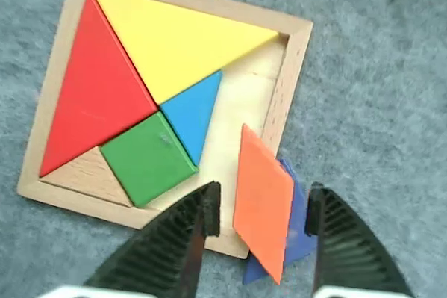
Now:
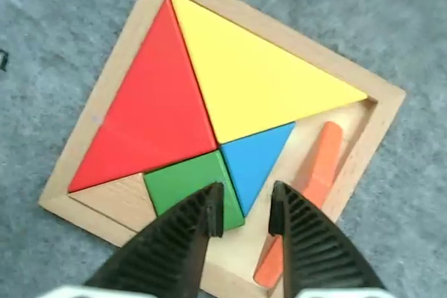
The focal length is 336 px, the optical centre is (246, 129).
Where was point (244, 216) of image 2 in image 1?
[195, 164]
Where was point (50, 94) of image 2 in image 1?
[11, 99]
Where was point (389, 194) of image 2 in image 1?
[324, 118]
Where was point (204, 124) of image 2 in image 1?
[142, 90]
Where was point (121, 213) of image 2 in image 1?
[88, 186]
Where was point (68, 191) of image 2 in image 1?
[39, 176]
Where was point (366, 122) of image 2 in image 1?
[284, 56]
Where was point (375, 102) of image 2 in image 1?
[288, 37]
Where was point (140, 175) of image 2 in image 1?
[96, 148]
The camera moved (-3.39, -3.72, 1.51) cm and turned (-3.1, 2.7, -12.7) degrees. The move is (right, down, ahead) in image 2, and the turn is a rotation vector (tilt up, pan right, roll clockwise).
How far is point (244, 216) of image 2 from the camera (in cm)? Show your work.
Same point in image 1: (195, 164)
Lens distortion: small
Corrected for the turn = (195, 164) rotated by (3.1, -2.7, 12.7) degrees = (174, 132)
Shift in y = 132 − 216 = -84 px
Pixels from centre = 132 − 129 = 3 px
Depth = (focal length × move down − pixels from centre × move ahead) / shift = (336 × (-3.72) − 3 × 1.51) / (-84) = (-1249.92 − 4.53) / (-84) = -1254.45 / (-84) = 14.9 cm
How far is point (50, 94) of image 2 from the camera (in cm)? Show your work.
Same point in image 1: (11, 99)
Lens distortion: small
Corrected for the turn = (11, 99) rotated by (3.1, -2.7, 12.7) degrees = (-1, 24)
Shift in y = 24 − 94 = -70 px
Pixels from centre = 24 − 129 = -105 px
Depth = (focal length × move down − pixels from centre × move ahead) / shift = (336 × (-3.72) − (-105) × 1.51) / (-70) = (-1249.92 − (-158.55)) / (-70) = -1091.37 / (-70) = 15.6 cm
